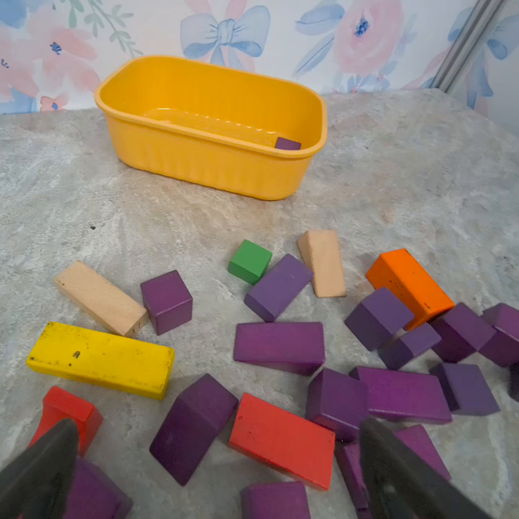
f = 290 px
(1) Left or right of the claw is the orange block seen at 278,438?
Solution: right
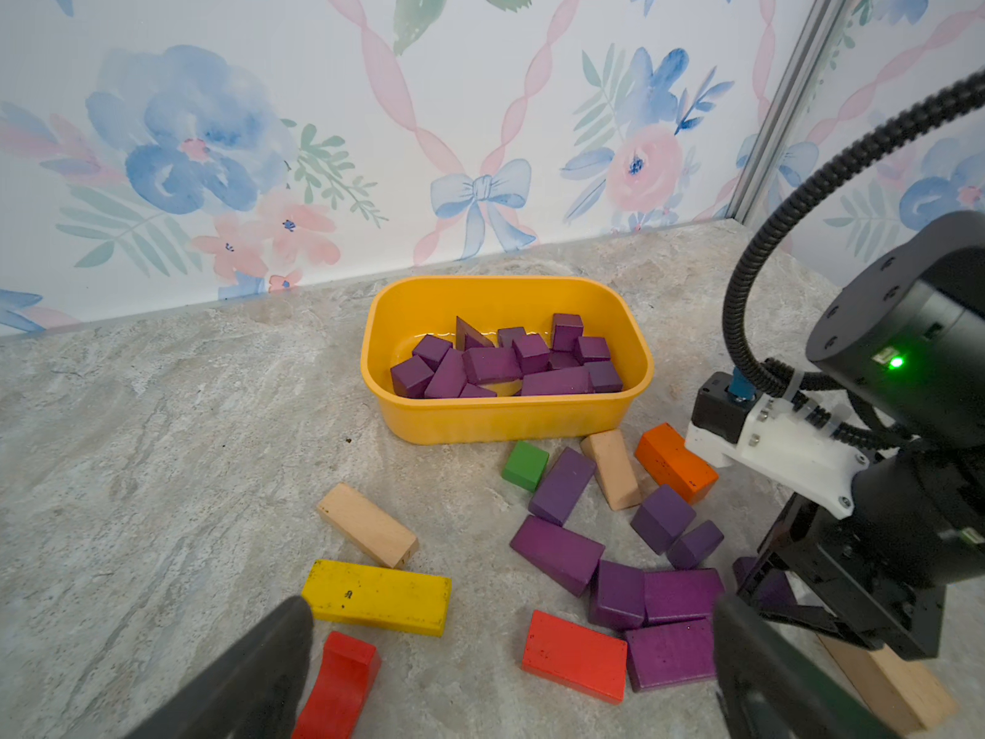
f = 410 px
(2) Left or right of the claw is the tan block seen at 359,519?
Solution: left
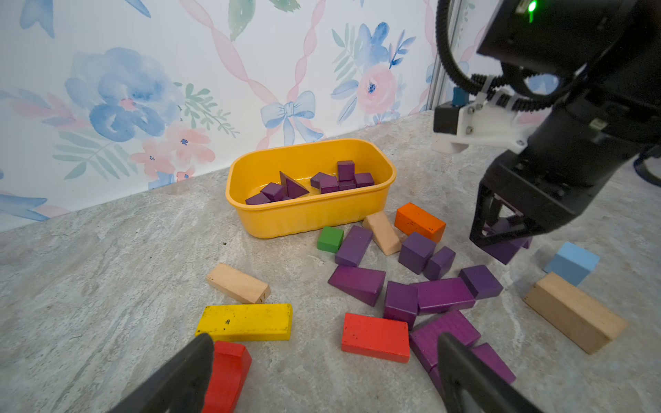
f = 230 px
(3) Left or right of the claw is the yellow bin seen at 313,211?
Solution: left
